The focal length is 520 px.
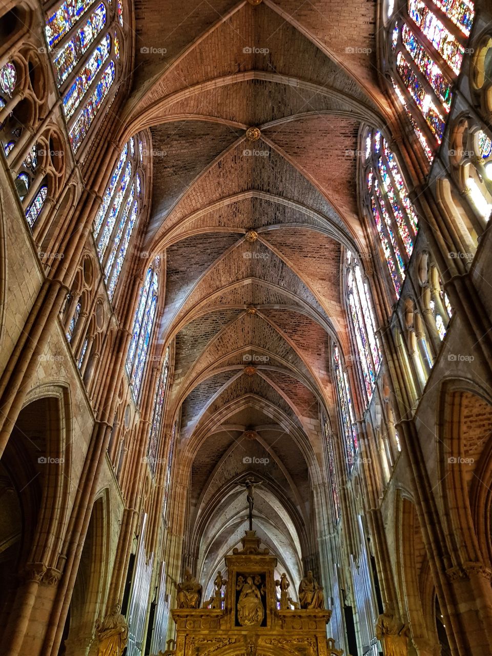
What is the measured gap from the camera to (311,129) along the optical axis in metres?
17.5

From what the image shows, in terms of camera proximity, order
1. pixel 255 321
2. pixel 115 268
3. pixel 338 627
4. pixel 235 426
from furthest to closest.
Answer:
pixel 235 426
pixel 255 321
pixel 338 627
pixel 115 268

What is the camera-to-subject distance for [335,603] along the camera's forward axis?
22.1 m

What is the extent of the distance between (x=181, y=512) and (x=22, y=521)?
15.5m

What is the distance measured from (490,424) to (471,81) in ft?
21.4

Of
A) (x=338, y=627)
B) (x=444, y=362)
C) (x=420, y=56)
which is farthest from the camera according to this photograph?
(x=338, y=627)

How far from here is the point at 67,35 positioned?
420 inches

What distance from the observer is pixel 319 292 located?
21.5 m

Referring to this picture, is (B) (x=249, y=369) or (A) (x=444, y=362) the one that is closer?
(A) (x=444, y=362)

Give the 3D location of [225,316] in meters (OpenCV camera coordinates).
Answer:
(-0.99, -0.53, 24.67)

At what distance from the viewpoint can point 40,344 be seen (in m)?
8.53

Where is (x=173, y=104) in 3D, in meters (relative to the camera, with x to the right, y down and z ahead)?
(-2.17, -6.69, 15.52)

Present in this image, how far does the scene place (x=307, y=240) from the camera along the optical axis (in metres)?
21.1

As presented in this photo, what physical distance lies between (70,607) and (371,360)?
36.9 ft

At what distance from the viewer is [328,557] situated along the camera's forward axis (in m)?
24.1

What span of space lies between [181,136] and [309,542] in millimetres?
23028

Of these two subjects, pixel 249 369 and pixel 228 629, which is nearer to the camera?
pixel 228 629

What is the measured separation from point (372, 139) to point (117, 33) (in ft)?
27.2

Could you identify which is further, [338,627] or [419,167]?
[338,627]

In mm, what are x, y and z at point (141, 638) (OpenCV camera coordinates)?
(-3418, 10137, 16875)

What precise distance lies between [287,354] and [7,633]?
18.9 metres

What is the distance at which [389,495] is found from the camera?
559 inches

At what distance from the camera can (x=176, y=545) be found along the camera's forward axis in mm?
24344
